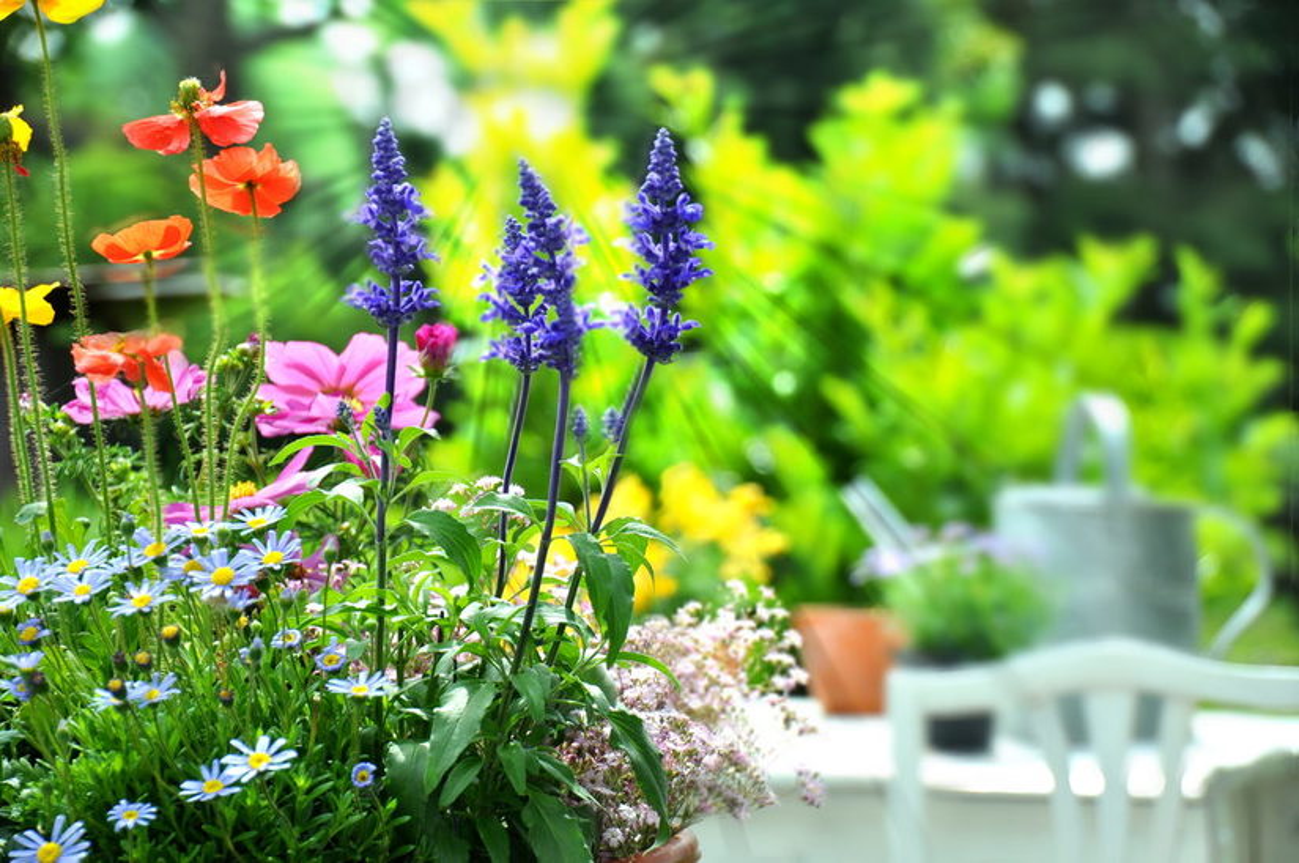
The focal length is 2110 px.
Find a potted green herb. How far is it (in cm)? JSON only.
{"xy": [961, 613], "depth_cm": 197.7}
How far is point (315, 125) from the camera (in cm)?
159.0
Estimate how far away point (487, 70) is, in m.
1.59
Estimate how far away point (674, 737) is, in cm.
95.3
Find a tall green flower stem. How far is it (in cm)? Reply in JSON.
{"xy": [70, 254], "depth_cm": 94.1}
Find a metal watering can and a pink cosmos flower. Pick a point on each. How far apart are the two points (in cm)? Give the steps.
Metal watering can: pixel (1117, 545), depth ≈ 184.7 cm
Pink cosmos flower: pixel (336, 385), depth ≈ 98.2 cm
Gap in the image plane ≈ 56.8 cm
Depth gap = 184.7 − 98.2 = 86.5 cm
Distance = √(gap in the image plane² + depth gap²) = √(56.8² + 86.5²) = 103.5 cm
